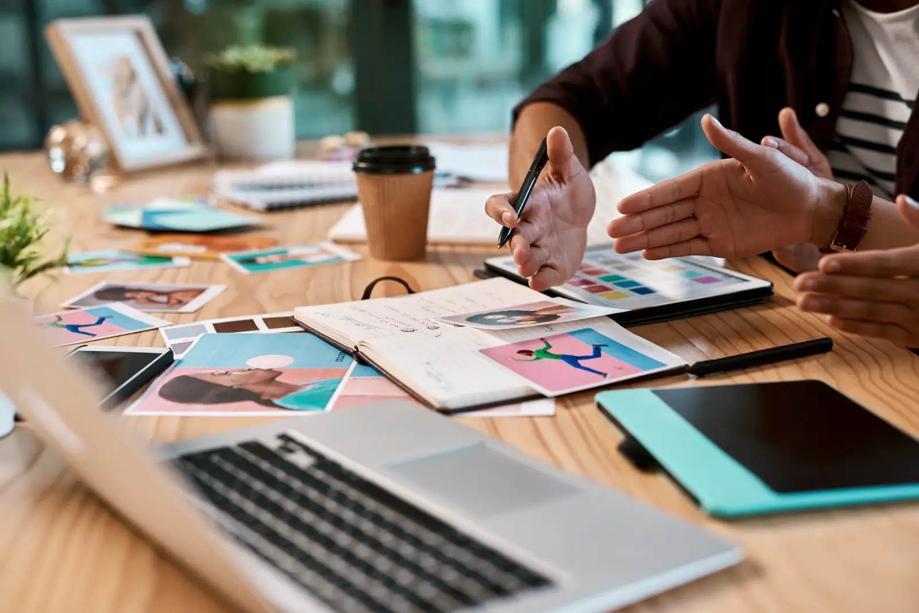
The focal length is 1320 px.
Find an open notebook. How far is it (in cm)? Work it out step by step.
Pixel: (457, 347)
Endpoints: (294, 317), (683, 361)
Span in pixels = sqrt((683 - 294)^2 + (361 - 317)^2) = 391 px
Physical span ≈ 27.2 cm
Distance = focal length * physical span / span in pixels = 1320 * 27.2 / 391 = 91.8 cm
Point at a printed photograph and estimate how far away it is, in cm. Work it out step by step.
Pixel: (249, 376)
Endpoints: (126, 411), (350, 363)
Span in pixels = sqrt((350 - 126)^2 + (411 - 363)^2) = 229 px
Physical span ≈ 15.3 cm
Distance = focal length * physical span / span in pixels = 1320 * 15.3 / 229 = 88.2 cm
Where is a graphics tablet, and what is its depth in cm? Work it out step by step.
Pixel: (651, 284)
Endpoints: (488, 271), (769, 295)
Span in pixels = sqrt((769 - 488)^2 + (295 - 271)^2) = 282 px
Physical span ≈ 22.1 cm
Distance = focal length * physical span / span in pixels = 1320 * 22.1 / 282 = 103.4 cm
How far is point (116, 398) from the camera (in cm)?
84.3
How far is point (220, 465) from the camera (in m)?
0.743
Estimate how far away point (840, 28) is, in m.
1.242
